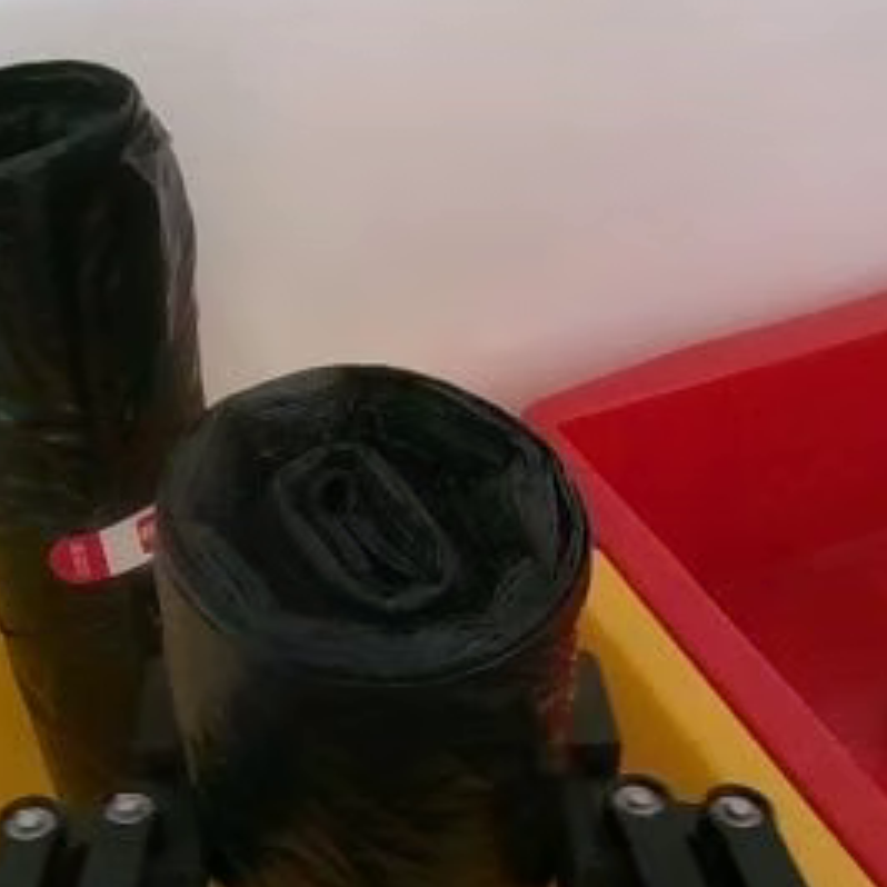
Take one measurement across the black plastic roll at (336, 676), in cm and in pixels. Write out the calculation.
Actual size ~ 4.3 cm
Endpoints: (176, 683), (572, 666)
Apparent size = sqrt((572 - 176)**2 + (683 - 666)**2) = 396 px
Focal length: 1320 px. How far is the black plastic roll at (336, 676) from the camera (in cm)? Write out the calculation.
Depth = focal length * actual size / apparent size = 1320 * 4.3 / 396 = 14.3 cm
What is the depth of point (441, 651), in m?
0.13
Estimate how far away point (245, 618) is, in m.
0.13
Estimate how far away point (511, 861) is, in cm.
15.0
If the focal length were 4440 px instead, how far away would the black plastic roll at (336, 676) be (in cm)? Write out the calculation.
Depth = focal length * actual size / apparent size = 4440 * 4.3 / 396 = 48.2 cm
